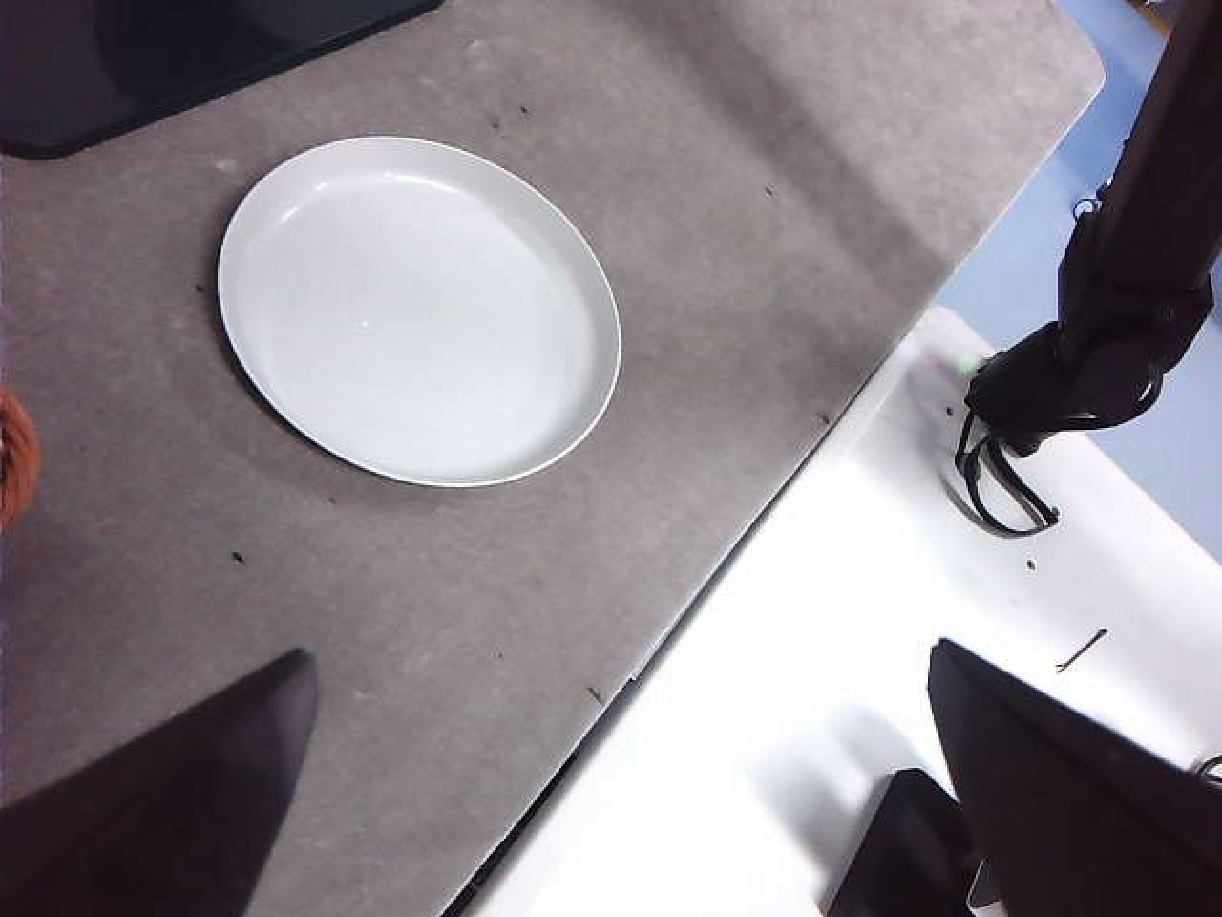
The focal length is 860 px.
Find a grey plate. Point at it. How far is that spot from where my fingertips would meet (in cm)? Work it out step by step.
Where the fingertips would meet: pixel (632, 667), depth ≈ 12.3 cm
Grey plate: pixel (417, 308), depth ≈ 41.7 cm
Forward = object depth − fingertip depth = 41.7 − 12.3 = 29.4 cm
Right of the fingertips ≈ -10.1 cm
Down from the fingertips ≈ -10.2 cm
Distance = √(forward² + right² + down²) = √(29.4² + (-10.1)² + (-10.2)²) = 32.7 cm
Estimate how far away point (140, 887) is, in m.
0.085
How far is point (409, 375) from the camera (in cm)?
40.1
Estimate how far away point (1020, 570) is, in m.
0.531
